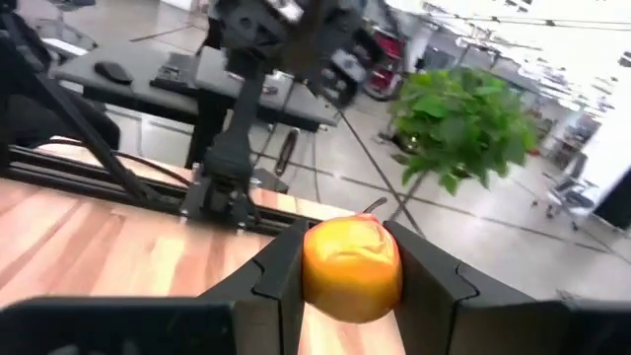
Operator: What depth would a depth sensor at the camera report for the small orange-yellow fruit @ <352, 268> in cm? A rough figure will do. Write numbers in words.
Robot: eight centimetres
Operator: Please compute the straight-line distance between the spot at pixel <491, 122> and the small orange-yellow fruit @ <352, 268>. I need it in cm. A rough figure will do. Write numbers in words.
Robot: forty centimetres
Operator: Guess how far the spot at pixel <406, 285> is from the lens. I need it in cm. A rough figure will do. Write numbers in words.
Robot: eight centimetres
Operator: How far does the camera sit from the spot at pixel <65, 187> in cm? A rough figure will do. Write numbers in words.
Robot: fifty-five centimetres
